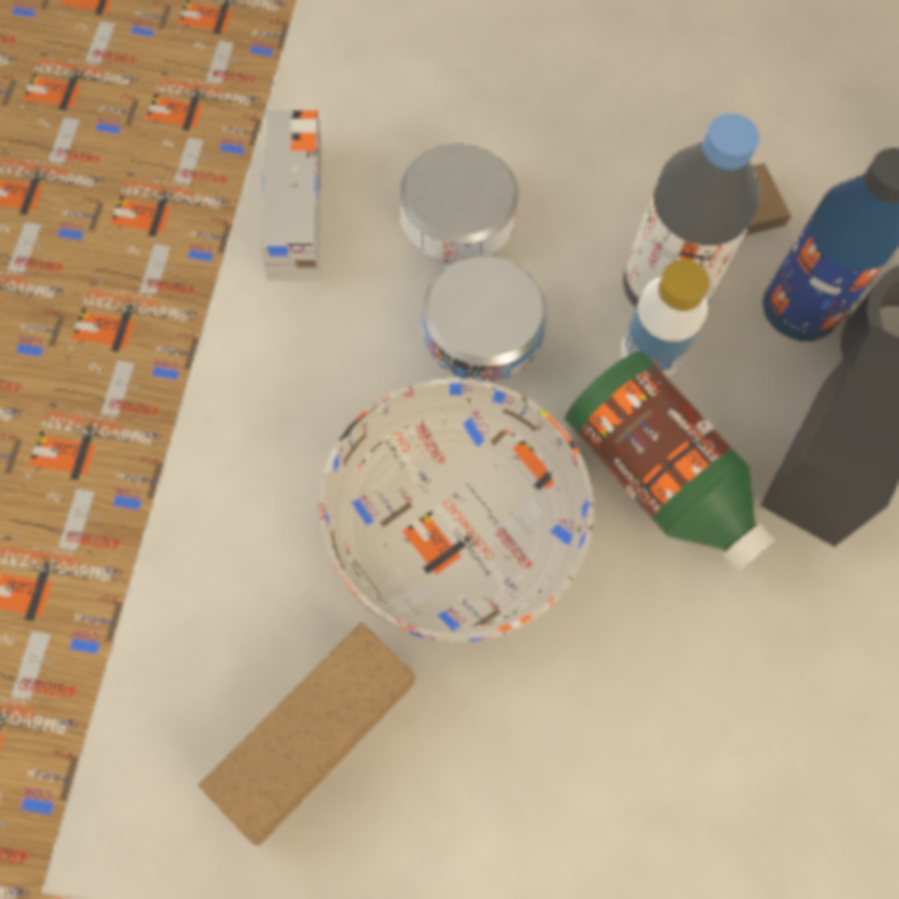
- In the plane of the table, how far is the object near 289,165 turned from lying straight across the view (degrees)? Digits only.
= 89
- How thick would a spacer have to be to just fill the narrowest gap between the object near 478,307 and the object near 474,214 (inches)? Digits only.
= 0.4
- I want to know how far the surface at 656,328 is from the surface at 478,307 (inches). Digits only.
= 4.7
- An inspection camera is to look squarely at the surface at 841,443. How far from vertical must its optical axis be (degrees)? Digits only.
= 0
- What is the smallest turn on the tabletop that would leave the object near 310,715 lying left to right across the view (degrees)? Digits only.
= 47
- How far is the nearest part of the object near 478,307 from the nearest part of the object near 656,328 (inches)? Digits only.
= 2.2
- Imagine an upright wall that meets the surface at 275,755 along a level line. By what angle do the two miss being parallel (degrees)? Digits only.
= 90
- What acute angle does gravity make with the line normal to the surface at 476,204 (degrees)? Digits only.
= 0
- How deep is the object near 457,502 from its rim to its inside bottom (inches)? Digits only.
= 1.8
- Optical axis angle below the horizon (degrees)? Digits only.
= 68
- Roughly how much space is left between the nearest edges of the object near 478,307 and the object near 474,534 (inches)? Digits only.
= 0.8
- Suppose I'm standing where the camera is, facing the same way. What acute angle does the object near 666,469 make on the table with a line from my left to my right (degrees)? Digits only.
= 52
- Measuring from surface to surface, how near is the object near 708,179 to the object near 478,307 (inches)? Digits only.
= 2.6
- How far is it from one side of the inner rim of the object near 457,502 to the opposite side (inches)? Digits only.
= 6.4
